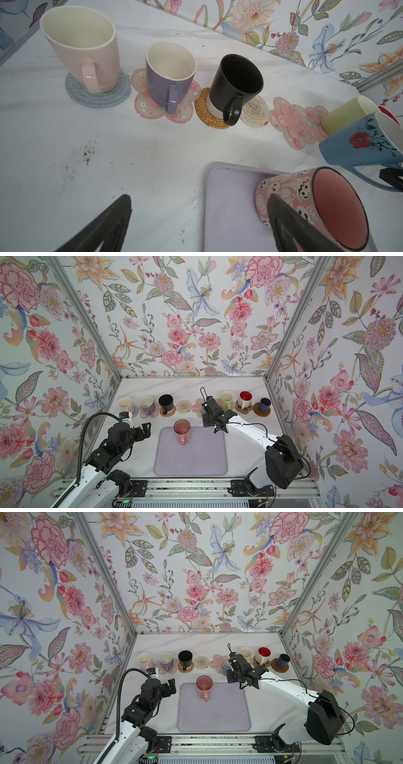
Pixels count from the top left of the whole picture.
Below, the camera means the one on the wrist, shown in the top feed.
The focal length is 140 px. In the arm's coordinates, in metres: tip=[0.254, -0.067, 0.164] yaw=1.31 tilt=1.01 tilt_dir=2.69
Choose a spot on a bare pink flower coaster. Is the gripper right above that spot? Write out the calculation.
Bare pink flower coaster: at (292, 122)
Going straight down, the gripper lands at: (169, 207)
Gap right in the image: about 0.328 m
Gap up in the image: about 0.197 m
Image right, in the arm's axes = (cos(yaw), sin(yaw)) = (cos(1.31), sin(1.31)) = (0.258, 0.966)
Image up, in the arm's axes = (-sin(yaw), cos(yaw)) = (-0.966, 0.258)
Move = gap right * image right + gap up * image up = 0.328 * (0.258, 0.966) + 0.197 * (-0.966, 0.258) = (-0.106, 0.368) m
Target = tip + move = (0.254, -0.067) + (-0.106, 0.368) = (0.148, 0.301) m
Distance to move = sqrt((-0.106)^2 + 0.368^2) = 0.383 m
Lined up (within 0.02 m)? 0.383 >= 0.02, so no
